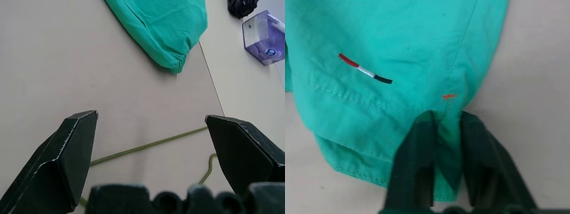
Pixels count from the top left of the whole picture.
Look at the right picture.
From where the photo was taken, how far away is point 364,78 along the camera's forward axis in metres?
0.110

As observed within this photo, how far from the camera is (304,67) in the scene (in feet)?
0.371

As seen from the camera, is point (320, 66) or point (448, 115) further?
point (320, 66)

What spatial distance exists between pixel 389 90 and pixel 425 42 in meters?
0.036

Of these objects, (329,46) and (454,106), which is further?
(329,46)

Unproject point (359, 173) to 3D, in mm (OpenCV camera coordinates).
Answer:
(-39, 38, 100)

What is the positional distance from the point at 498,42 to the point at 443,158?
7.1 centimetres

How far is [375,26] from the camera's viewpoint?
11.5cm

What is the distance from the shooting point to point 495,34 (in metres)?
0.098

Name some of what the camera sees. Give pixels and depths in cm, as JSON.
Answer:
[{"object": "shorts", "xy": [396, 53], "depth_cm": 10.9}]

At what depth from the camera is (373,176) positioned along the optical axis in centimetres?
9.8

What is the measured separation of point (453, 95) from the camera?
0.293ft

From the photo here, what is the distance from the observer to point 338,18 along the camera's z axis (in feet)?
0.404

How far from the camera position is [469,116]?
0.266 ft

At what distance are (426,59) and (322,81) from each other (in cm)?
6.7

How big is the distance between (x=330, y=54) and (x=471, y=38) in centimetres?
9.2

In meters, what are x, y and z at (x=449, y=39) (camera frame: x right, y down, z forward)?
(0.013, -0.040, 0.100)
